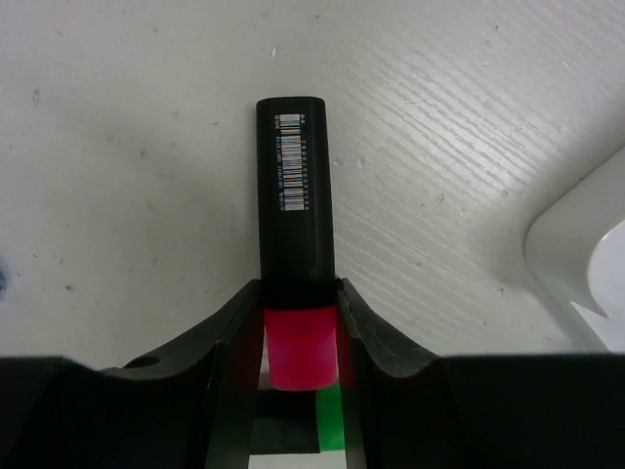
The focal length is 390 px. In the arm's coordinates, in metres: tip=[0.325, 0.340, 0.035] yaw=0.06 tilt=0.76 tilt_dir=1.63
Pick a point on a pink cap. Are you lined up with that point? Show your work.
Pink cap: pixel (301, 349)
Spot straight below the gripper: (300, 287)
Gap right in the picture ~ 0.001 m
Gap up in the picture ~ -0.018 m
Picture right, in the arm's axes = (cos(yaw), sin(yaw)) = (cos(0.06), sin(0.06)) = (0.998, 0.060)
Picture up, in the arm's axes = (-sin(yaw), cos(yaw)) = (-0.060, 0.998)
Move = gap right * picture right + gap up * picture up = 0.001 * (0.998, 0.060) + (-0.018) * (-0.060, 0.998) = (0.002, -0.018) m
Goal = tip + move = (0.325, 0.340) + (0.002, -0.018) = (0.327, 0.322) m
Distance to move = sqrt(0.002**2 + (-0.018)**2) = 0.018 m
Lined up (within 0.02 m)? 0.018 < 0.02, so yes
